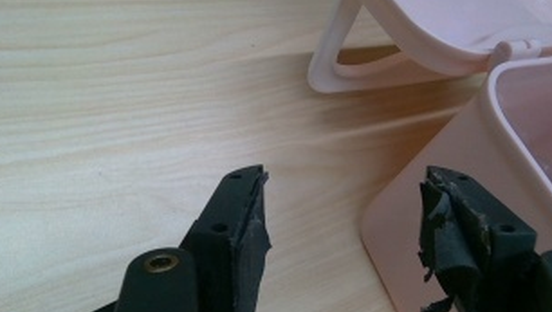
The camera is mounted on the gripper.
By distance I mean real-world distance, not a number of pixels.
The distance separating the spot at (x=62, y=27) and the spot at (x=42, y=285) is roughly 6.4 inches.
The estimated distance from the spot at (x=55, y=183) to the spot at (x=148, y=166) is 1.8 inches.
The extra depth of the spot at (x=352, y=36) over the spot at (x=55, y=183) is 4.8 inches.
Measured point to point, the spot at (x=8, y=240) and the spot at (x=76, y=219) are 1.1 inches apart.
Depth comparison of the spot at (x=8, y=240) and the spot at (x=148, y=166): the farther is the spot at (x=148, y=166).
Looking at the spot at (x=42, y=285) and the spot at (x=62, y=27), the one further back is the spot at (x=62, y=27).
